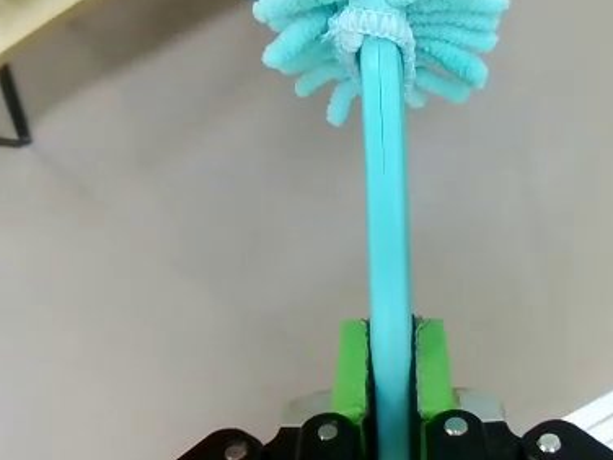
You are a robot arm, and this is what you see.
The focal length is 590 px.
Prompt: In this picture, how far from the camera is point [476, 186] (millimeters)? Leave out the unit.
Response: 433

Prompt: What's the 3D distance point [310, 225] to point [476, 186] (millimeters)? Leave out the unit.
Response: 129

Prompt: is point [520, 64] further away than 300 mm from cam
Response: yes

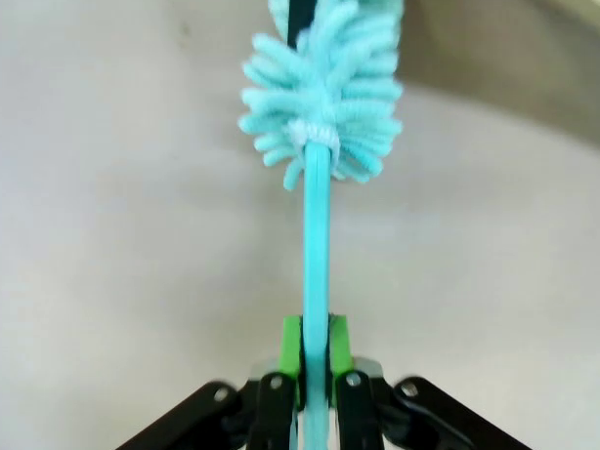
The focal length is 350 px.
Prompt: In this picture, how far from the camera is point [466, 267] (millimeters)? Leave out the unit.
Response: 235

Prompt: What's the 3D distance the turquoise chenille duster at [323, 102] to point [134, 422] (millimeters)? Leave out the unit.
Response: 265

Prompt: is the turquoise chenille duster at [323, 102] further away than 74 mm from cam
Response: yes

